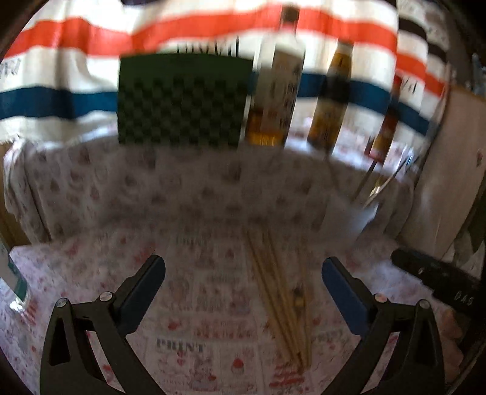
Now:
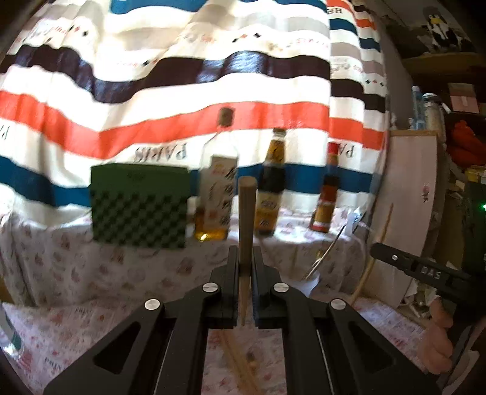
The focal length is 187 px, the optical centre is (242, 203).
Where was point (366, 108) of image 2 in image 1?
[430, 52]
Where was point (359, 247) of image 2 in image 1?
[408, 191]
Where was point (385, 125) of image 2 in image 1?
[446, 77]
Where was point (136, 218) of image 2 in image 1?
[178, 108]
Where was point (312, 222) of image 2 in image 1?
[368, 150]
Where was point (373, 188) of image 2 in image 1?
[429, 135]
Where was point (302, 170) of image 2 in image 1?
[368, 87]
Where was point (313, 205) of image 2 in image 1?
[376, 127]
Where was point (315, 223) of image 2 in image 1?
[371, 151]
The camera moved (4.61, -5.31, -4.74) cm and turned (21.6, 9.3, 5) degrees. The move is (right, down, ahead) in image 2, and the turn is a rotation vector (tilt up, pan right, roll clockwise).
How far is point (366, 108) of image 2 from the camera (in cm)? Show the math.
In image 1: (430, 52)
Lens distortion: too large to triangulate
Depth ≈ 42.7 cm
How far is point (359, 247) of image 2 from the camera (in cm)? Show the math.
In image 1: (408, 191)
Lens distortion: too large to triangulate
Depth ≈ 46.9 cm
